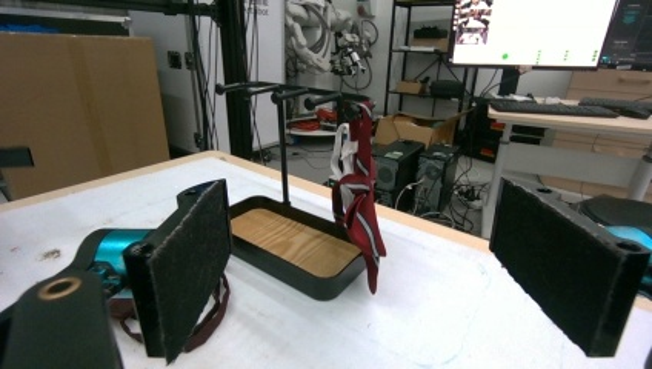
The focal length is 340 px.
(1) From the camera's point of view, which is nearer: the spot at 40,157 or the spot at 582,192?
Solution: The spot at 40,157
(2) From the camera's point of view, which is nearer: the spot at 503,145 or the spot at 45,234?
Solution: The spot at 45,234
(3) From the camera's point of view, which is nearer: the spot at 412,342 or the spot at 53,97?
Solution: The spot at 412,342
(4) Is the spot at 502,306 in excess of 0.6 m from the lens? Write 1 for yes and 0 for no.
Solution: 0
